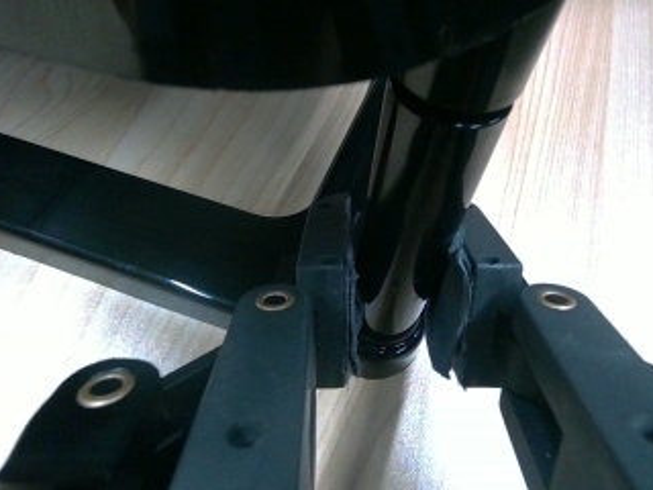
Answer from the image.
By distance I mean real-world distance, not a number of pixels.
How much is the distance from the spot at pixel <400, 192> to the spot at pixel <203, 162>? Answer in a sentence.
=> The distance from the spot at pixel <400, 192> to the spot at pixel <203, 162> is 97 millimeters.
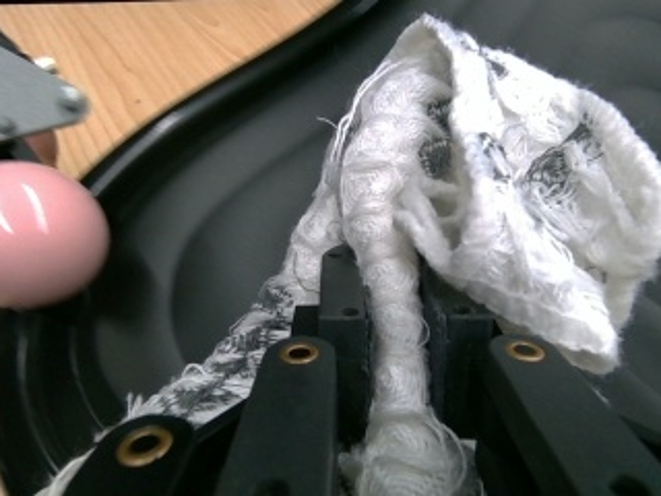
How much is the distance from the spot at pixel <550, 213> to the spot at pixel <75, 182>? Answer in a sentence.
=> The distance from the spot at pixel <550, 213> to the spot at pixel <75, 182> is 103 millimeters.
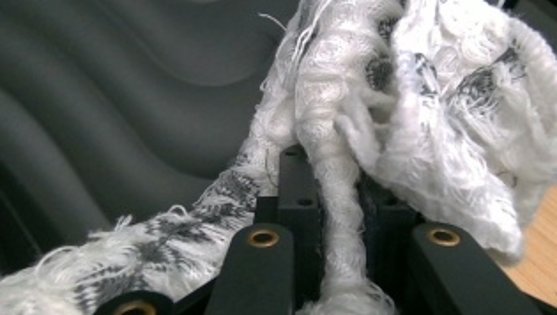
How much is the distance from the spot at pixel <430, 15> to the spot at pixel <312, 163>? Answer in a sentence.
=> The distance from the spot at pixel <430, 15> to the spot at pixel <312, 163> is 47 millimeters.
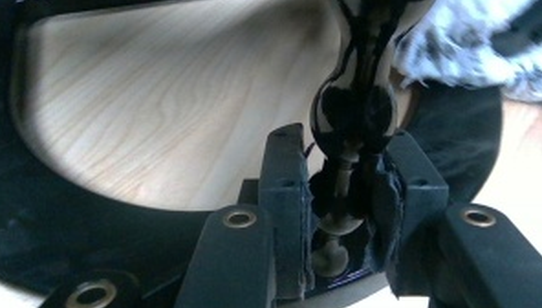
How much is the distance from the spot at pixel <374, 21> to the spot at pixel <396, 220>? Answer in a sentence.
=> The distance from the spot at pixel <374, 21> to the spot at pixel <396, 220> is 39 millimeters.
